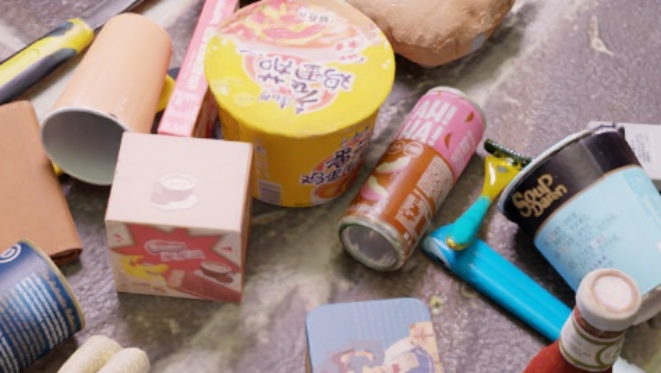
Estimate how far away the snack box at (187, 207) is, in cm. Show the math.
Opposite edges: (177, 136), (177, 297)
Physical size ≈ 11.4 cm
Apparent size = 297 - 136 = 161 px
Focal length ≈ 1280 px
Depth = focal length * physical size / apparent size = 1280 * 11.4 / 161 = 90.6 cm
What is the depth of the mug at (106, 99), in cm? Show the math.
Opposite edges: (160, 26), (64, 173)
Physical size ≈ 13.3 cm
Apparent size = sqrt((160 - 64)^2 + (173 - 26)^2) = 176 px
Depth = focal length * physical size / apparent size = 1280 * 13.3 / 176 = 96.7 cm
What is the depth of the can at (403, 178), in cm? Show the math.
Opposite edges: (465, 95), (357, 262)
Physical size ≈ 14.8 cm
Apparent size = sqrt((465 - 357)^2 + (262 - 95)^2) = 199 px
Depth = focal length * physical size / apparent size = 1280 * 14.8 / 199 = 95.2 cm
